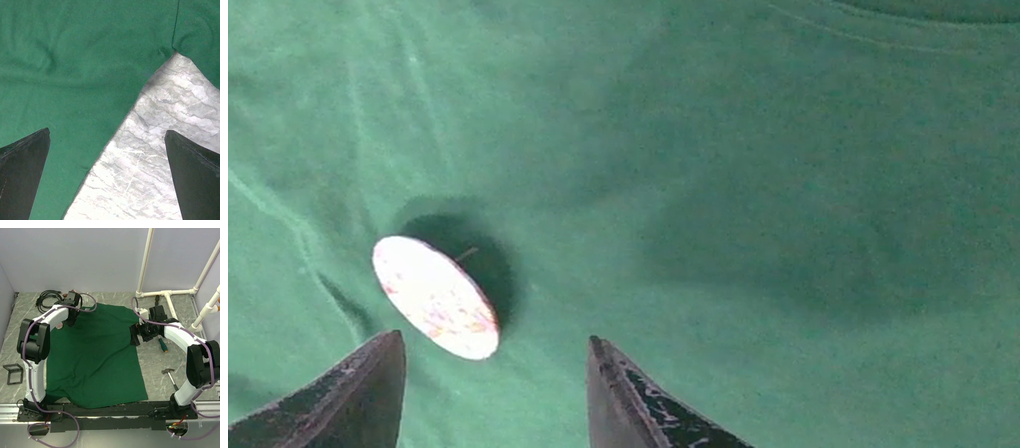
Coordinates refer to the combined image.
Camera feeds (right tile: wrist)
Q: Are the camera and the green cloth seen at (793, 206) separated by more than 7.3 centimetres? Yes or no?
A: yes
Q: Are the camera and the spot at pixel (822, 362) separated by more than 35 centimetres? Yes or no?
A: no
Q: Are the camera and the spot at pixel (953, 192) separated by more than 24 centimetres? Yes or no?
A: no
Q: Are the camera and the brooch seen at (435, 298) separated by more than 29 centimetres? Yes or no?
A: no
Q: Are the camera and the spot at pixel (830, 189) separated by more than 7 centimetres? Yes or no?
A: yes
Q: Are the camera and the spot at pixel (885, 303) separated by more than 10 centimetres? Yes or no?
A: yes
